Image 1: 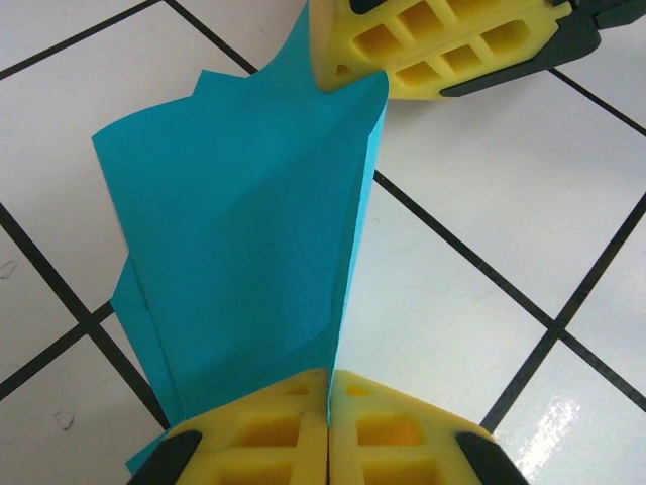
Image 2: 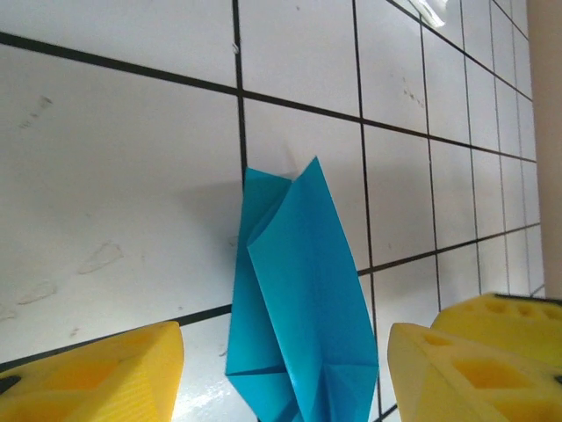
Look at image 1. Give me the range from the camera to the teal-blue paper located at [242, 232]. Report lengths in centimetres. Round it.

12 centimeters

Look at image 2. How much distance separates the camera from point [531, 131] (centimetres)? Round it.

56 centimeters

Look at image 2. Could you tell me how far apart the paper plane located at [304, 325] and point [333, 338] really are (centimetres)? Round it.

2 centimeters

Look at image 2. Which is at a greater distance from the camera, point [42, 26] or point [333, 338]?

point [333, 338]

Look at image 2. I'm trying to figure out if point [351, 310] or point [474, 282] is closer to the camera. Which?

point [351, 310]

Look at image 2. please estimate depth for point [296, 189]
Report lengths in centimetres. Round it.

17 centimeters

